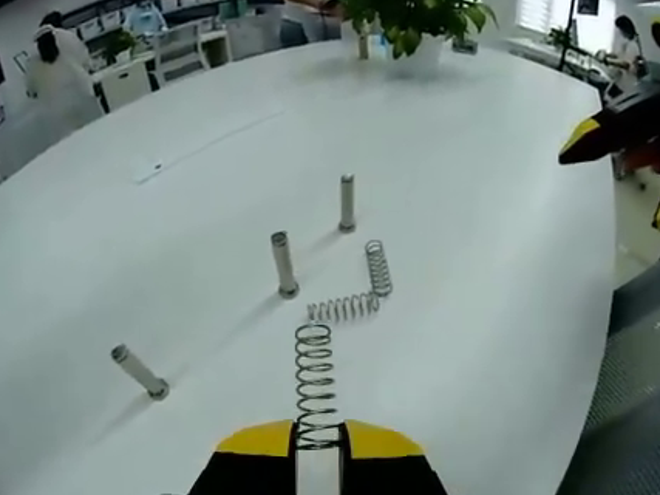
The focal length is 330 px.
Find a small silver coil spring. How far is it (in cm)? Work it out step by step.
Pixel: (357, 305)
Endpoints: (308, 316), (379, 301)
Size in pixels = sqrt((379 - 308)**2 + (316 - 301)**2) = 73 px
Actual size ~ 5.5 cm
Depth = focal length * actual size / size in pixels = 330 * 5.5 / 73 = 24.9 cm
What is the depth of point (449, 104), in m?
0.560
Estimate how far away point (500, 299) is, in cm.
24.4
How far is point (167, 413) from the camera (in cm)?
19.4
